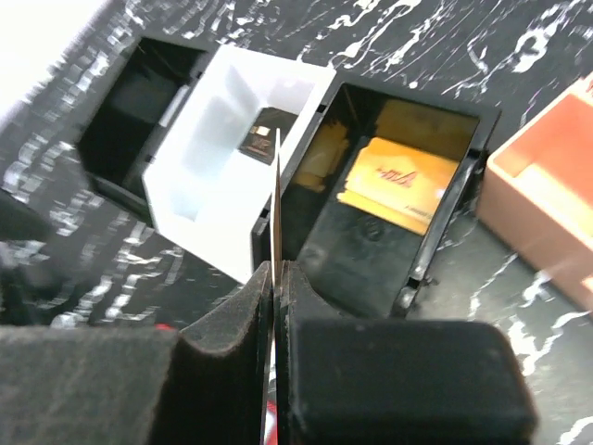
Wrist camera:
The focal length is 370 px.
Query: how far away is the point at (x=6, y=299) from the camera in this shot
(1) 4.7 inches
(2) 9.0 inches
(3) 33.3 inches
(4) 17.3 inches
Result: (4)
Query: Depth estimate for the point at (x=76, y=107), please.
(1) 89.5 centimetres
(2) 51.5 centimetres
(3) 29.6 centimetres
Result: (2)
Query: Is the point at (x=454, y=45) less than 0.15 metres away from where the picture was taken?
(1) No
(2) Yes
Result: (1)
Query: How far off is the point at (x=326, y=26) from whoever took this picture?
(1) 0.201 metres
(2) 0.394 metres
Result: (2)
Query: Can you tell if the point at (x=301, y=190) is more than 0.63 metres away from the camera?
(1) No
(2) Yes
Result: (1)
